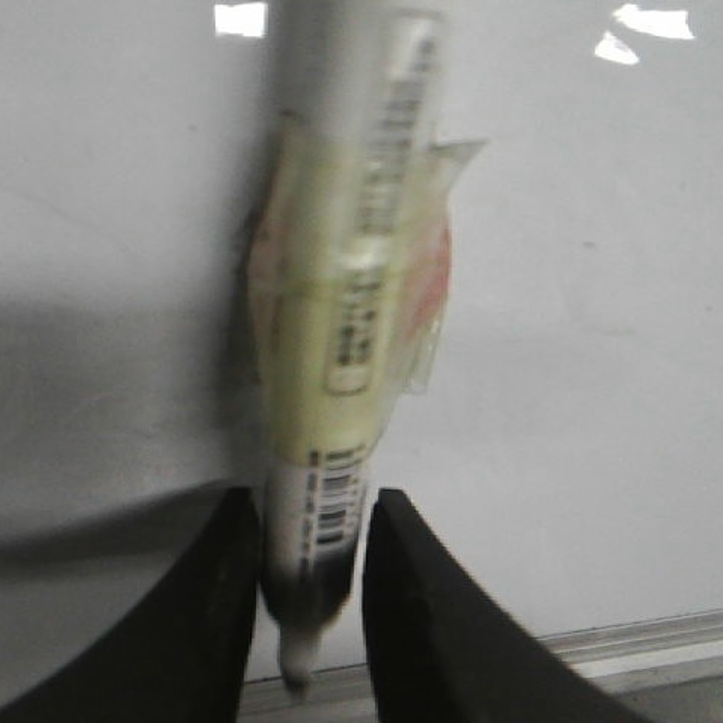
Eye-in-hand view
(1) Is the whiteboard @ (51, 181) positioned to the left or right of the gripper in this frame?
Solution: Left
